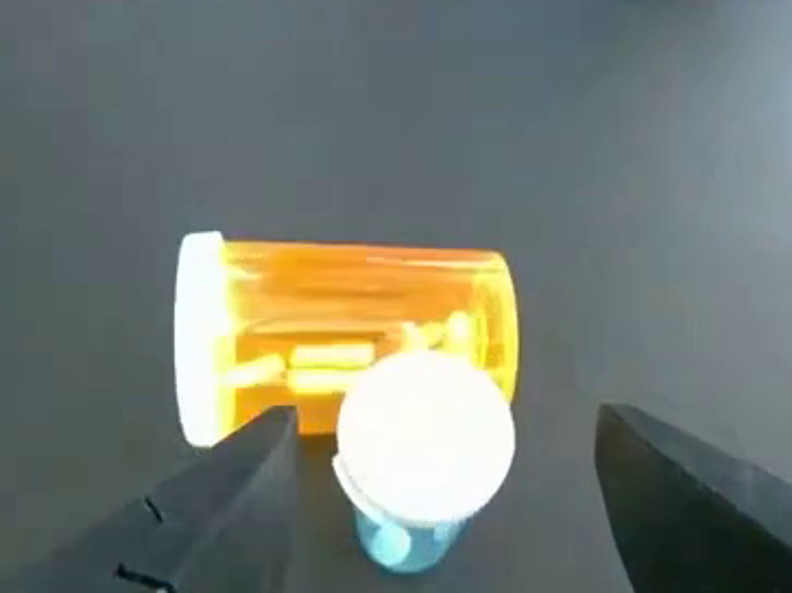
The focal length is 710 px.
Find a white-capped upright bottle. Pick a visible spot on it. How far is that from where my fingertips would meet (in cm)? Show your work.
Where the fingertips would meet: at (467, 443), depth ≈ 10.9 cm
White-capped upright bottle: at (422, 458), depth ≈ 10.2 cm
Ahead = object depth - fingertip depth = 10.2 - 10.9 = -0.7 cm
Right of the fingertips ≈ -0.7 cm
Down from the fingertips ≈ 0.1 cm
Distance = √(ahead² + right² + down²) = √((-0.7)² + (-0.7)² + 0.1²) = 1.0 cm
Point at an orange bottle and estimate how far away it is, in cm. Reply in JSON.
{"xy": [348, 345], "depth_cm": 15.2}
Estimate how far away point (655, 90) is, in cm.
22.9
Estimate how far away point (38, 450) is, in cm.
16.4
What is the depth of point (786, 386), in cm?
18.0
